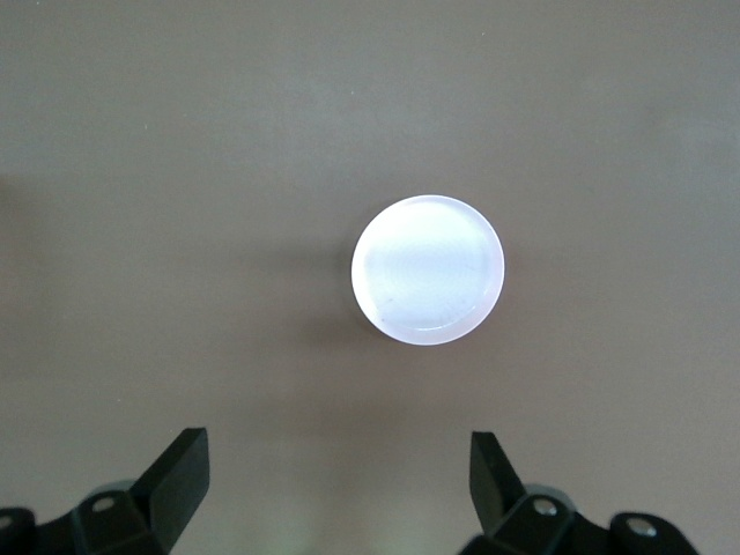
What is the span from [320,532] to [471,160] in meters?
0.550

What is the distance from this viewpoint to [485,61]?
50.9cm

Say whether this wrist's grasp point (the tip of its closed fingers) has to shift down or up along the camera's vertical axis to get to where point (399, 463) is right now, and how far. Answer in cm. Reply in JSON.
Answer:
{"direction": "down", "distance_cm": 19.4}

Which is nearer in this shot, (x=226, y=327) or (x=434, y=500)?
(x=226, y=327)

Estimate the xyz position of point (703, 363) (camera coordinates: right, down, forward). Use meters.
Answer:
(0.446, 0.114, 0.597)

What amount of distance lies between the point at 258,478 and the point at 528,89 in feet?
1.997

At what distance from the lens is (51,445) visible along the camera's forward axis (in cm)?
59.6

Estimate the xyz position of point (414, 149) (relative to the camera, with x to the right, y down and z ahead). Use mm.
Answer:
(49, -153, 528)

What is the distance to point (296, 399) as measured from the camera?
0.592 meters

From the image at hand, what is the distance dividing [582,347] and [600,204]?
7.36 inches

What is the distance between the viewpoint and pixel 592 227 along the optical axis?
55.4cm

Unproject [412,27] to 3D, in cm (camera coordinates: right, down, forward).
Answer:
(4.4, -28.3, 49.9)

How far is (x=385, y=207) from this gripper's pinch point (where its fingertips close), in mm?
407

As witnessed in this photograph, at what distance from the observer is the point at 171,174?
52.6 centimetres

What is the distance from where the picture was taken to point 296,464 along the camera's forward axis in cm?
61.3

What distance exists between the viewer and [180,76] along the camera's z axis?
503 millimetres

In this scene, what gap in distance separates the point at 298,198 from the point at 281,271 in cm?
9.2

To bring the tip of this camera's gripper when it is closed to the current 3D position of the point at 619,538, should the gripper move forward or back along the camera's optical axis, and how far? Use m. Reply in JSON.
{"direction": "back", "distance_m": 0.070}

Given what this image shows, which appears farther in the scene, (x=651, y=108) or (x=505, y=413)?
(x=505, y=413)

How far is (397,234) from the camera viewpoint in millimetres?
545

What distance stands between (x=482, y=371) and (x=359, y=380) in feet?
0.537

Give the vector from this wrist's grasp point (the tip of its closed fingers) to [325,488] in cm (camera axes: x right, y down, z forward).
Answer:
(-5.5, 23.2, 45.8)

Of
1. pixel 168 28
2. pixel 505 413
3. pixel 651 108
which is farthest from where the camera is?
pixel 505 413

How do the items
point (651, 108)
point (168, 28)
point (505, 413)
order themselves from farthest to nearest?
1. point (505, 413)
2. point (651, 108)
3. point (168, 28)

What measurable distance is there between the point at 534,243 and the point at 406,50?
0.902 feet

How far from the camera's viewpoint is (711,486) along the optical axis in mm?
636
